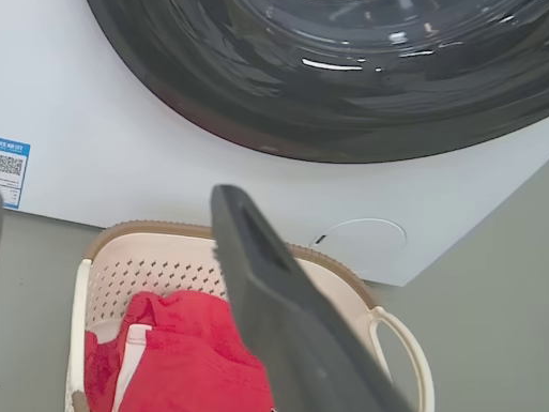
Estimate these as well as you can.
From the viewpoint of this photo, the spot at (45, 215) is 25.3 inches away.
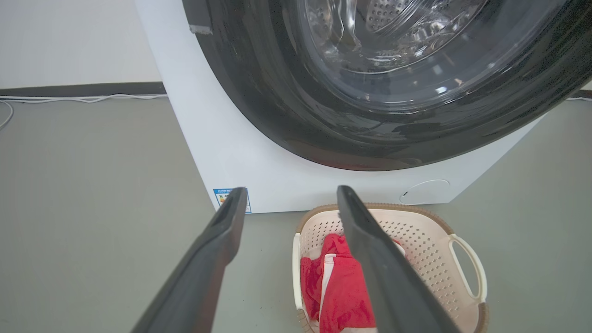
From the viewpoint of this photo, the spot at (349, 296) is 15.3 inches away.
